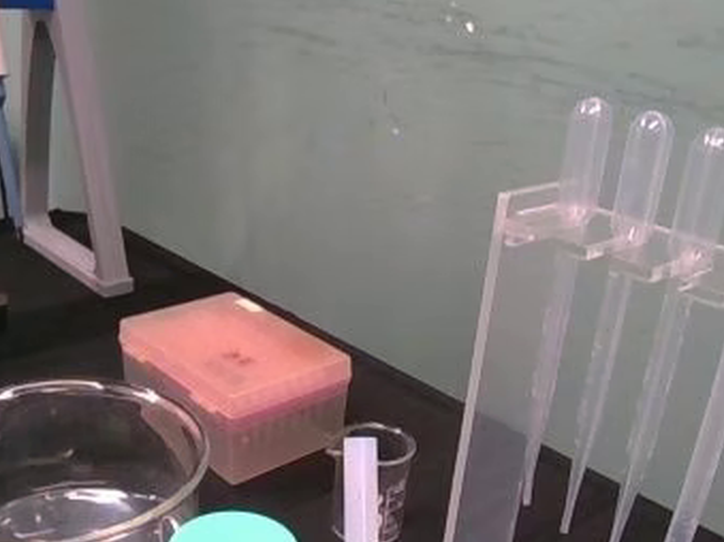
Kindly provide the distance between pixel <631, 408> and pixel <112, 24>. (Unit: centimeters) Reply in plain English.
Pixel <112, 24> lies at a distance from pixel <631, 408> of about 98.4 cm.
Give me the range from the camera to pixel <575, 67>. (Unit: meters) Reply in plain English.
The camera is separated from pixel <575, 67> by 0.744 m.
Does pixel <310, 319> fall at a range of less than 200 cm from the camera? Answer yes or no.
Yes.
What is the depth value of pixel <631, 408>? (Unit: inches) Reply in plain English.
Pixel <631, 408> appears at a camera distance of 27.9 in.
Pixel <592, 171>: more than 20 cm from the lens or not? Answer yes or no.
Yes.
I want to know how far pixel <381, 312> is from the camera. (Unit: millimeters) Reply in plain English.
Pixel <381, 312> lies at roughly 986 mm from the camera.
